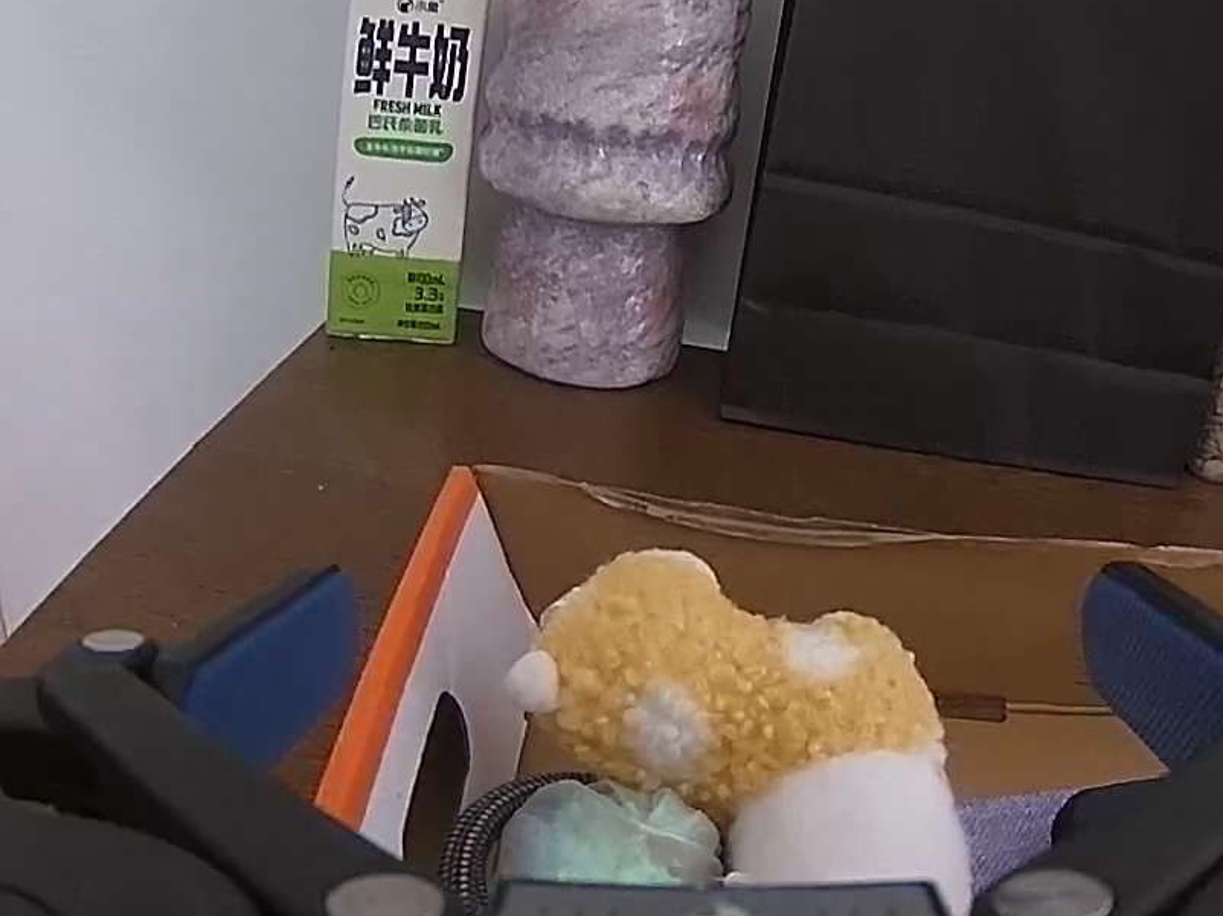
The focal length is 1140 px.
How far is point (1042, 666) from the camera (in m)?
0.367
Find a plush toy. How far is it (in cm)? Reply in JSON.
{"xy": [804, 733], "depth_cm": 24.5}
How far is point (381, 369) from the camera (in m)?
0.569
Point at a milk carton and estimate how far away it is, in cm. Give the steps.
Position in the image: (414, 58)
Endpoints: (341, 117), (472, 129)
Size in the image = sqrt((472 - 341)^2 + (129 - 117)^2) = 132 px
Real size: about 6.9 cm
Depth = focal length * real size / size in the image = 1140 * 6.9 / 132 = 59.6 cm
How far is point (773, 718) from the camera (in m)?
0.248
